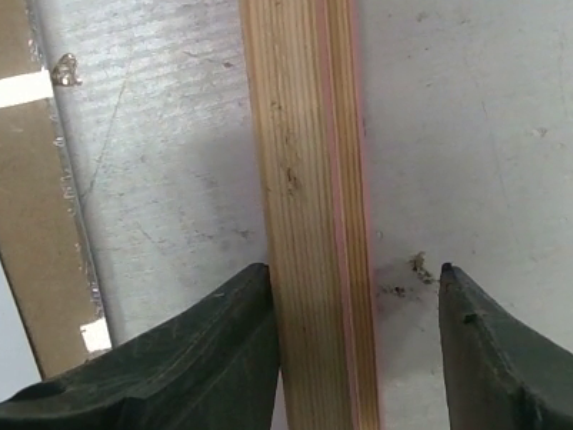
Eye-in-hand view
(1) If I'm looking through this camera, how far away is the surface at (177,166), in centimeters? Answer in a sentence.
Solution: The camera sees the surface at (177,166) at a depth of 14.6 cm.
(2) Say the depth of the surface at (169,49). Answer in centimeters. Answer in a sentence.
Solution: The surface at (169,49) has a depth from the camera of 14.0 cm.
(3) Which is nearest the camera out of the surface at (259,383) and the surface at (375,396)? Answer in a sentence.
Solution: Comparing how far the surface at (259,383) and the surface at (375,396) are from the camera, the nearer is the surface at (259,383).
(4) closer to camera: the surface at (142,362) or the surface at (550,262)? Answer in a sentence.
Solution: Of the surface at (142,362) and the surface at (550,262), the one in front from the camera's view is the surface at (142,362).
(5) Is distance camera to the surface at (166,246) smaller than 30 cm?
Solution: yes
(6) How much distance lies between the surface at (177,166) and the surface at (259,383), point to point, in centimeters? Answer in a sentence.
Solution: The surface at (259,383) lies at a distance from the surface at (177,166) of about 5.3 cm.
(7) How much is the distance from the surface at (166,246) to the surface at (550,262), in centimeters? Answer in a sentence.
Solution: The straight-line distance between the surface at (166,246) and the surface at (550,262) is 9.6 cm.
